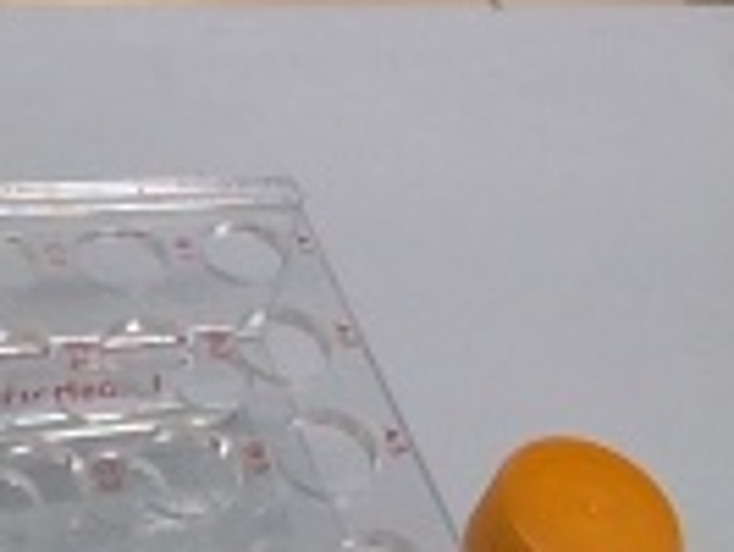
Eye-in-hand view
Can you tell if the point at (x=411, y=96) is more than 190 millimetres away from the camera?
Yes.
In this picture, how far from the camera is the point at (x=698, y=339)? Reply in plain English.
The point at (x=698, y=339) is at a depth of 35.6 centimetres.
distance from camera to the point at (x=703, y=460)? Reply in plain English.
Looking through the camera, the point at (x=703, y=460) is about 32.0 centimetres away.
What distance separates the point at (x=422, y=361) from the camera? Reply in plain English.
The estimated depth of the point at (x=422, y=361) from the camera is 32.1 centimetres.
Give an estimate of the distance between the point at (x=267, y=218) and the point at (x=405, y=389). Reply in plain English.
Going straight from the point at (x=267, y=218) to the point at (x=405, y=389) covers 9.0 centimetres.
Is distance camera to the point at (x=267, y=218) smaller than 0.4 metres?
Yes.
